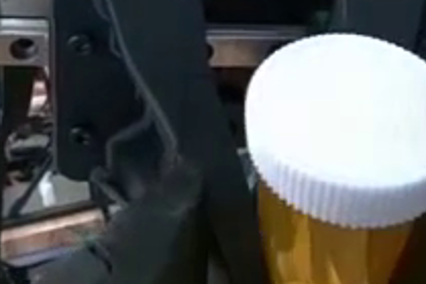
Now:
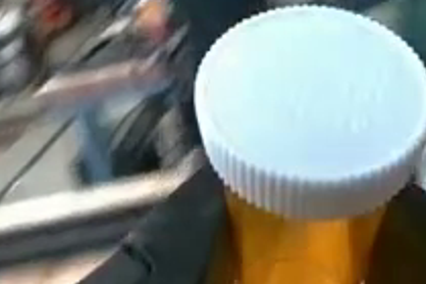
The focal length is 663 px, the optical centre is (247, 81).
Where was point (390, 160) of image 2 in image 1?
moved
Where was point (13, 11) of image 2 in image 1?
out of view
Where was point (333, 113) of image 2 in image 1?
moved
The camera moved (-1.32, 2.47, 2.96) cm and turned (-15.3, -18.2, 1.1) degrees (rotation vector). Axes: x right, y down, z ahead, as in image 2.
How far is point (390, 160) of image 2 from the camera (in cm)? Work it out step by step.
Match in image 1: it moved, so can't triangulate
Depth: about 7.2 cm
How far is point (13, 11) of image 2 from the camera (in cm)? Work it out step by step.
Match in image 1: out of view, so can't triangulate
Depth: about 501.4 cm
